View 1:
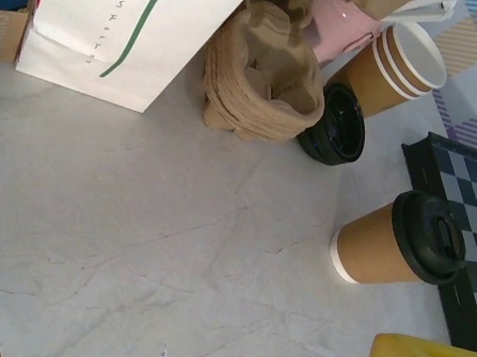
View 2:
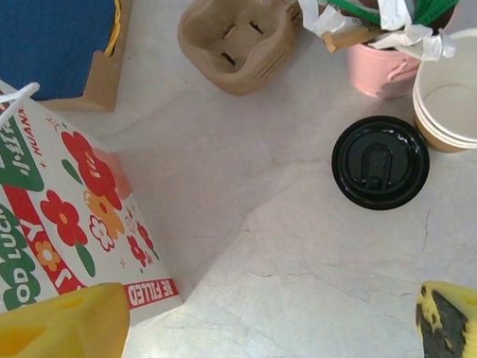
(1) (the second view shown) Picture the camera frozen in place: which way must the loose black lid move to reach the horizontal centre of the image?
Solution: Left
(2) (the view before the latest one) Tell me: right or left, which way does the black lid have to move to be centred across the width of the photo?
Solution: Left
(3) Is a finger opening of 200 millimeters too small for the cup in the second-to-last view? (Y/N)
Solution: N
